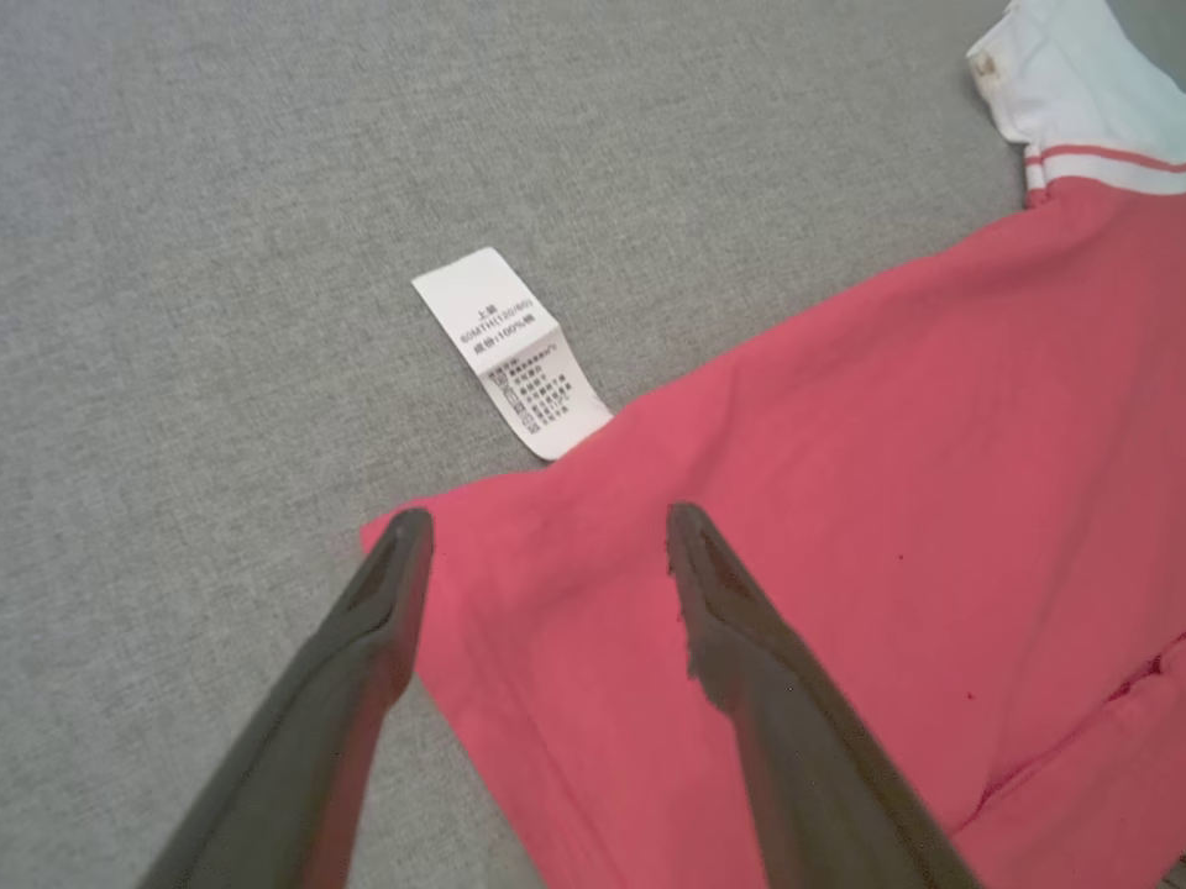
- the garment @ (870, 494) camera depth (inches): 6.8
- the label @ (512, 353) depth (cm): 15.7
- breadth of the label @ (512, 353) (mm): 26
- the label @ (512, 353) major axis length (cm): 6.0
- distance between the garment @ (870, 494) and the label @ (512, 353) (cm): 11.1
